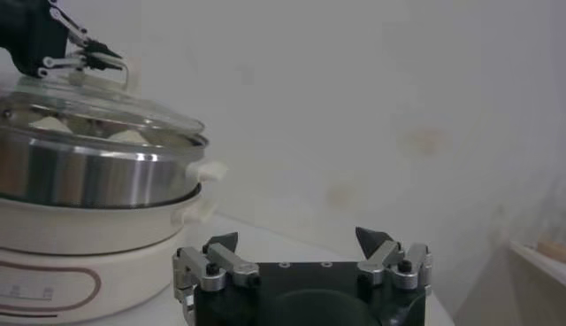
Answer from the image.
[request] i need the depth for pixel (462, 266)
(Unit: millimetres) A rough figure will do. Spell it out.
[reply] Six hundred eighty-nine millimetres.
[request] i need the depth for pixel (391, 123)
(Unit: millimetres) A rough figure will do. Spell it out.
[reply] Six hundred sixty-three millimetres.
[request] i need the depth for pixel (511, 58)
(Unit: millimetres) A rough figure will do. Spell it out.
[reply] Six hundred two millimetres.
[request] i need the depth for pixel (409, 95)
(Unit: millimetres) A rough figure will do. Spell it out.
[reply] Six hundred forty-seven millimetres.
